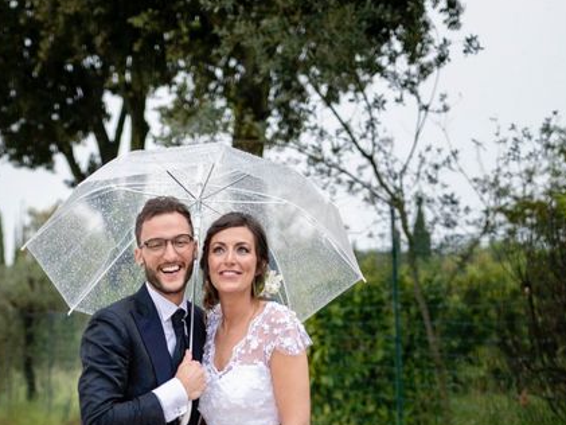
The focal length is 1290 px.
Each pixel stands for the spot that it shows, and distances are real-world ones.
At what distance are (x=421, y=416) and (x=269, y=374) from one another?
21.8 ft

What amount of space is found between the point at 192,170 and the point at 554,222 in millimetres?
4067

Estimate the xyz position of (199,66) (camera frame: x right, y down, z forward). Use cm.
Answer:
(-105, -184, 1629)

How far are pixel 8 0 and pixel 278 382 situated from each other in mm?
18236

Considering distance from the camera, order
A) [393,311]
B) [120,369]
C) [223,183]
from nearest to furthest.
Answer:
[120,369], [223,183], [393,311]

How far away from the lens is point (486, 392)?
33.1 feet

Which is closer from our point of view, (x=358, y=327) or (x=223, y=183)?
(x=223, y=183)

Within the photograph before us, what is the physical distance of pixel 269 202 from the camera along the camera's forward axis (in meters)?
5.53

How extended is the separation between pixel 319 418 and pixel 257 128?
295cm

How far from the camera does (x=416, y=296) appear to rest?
11.5 metres

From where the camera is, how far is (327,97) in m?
12.5

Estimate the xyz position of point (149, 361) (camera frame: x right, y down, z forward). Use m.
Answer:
(-0.48, 0.54, 4.66)

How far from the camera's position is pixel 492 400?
990 cm

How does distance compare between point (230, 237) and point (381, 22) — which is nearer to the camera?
point (230, 237)

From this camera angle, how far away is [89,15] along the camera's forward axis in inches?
665

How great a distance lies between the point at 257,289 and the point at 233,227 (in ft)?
0.94

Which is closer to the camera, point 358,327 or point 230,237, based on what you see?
point 230,237

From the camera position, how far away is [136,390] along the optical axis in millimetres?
4634

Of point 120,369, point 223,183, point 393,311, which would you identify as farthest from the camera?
point 393,311

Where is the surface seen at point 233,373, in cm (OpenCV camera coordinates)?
(-18, 59, 471)

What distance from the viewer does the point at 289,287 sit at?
5.81 metres

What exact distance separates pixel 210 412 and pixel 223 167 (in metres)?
1.08

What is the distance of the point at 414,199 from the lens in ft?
39.6
